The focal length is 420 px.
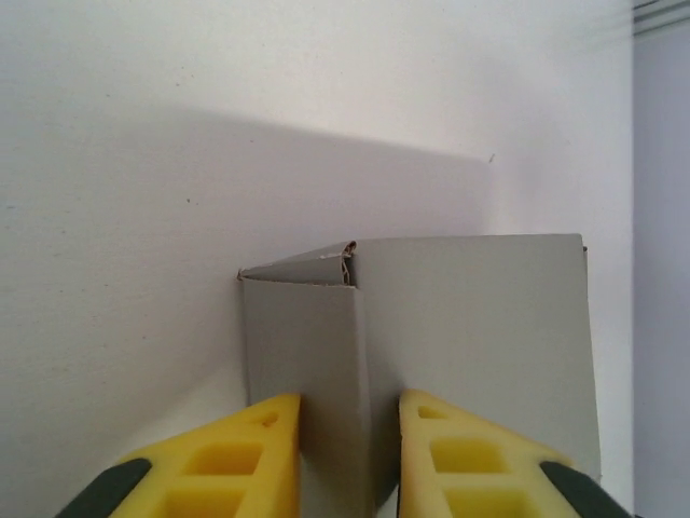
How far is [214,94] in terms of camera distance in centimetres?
10.4

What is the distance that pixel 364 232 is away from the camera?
5.81 inches

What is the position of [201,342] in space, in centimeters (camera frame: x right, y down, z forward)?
(-3.4, 2.0, 10.2)

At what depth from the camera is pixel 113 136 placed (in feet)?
0.29

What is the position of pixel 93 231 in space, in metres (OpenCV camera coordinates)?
(-0.050, -0.006, 0.085)

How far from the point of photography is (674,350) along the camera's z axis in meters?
0.58

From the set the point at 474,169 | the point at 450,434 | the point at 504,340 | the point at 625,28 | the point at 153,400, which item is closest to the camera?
the point at 450,434

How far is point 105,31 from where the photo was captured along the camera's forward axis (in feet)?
0.28

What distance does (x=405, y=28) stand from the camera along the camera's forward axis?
165 millimetres

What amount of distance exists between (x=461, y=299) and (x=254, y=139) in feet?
0.23

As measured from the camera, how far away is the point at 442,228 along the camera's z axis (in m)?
0.19

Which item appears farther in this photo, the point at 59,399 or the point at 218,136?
the point at 218,136

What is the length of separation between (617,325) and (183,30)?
1.845 ft

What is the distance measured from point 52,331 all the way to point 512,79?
0.850ft

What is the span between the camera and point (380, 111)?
0.15 metres

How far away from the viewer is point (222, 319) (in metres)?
0.11

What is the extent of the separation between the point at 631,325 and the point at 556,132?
1.359ft

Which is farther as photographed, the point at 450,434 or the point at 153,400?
the point at 153,400

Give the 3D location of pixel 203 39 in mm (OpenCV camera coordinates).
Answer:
(-33, -53, 102)

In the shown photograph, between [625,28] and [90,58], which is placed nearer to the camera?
[90,58]

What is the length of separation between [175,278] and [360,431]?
0.05 meters

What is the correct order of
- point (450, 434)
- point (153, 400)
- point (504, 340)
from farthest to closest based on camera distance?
point (504, 340) → point (153, 400) → point (450, 434)
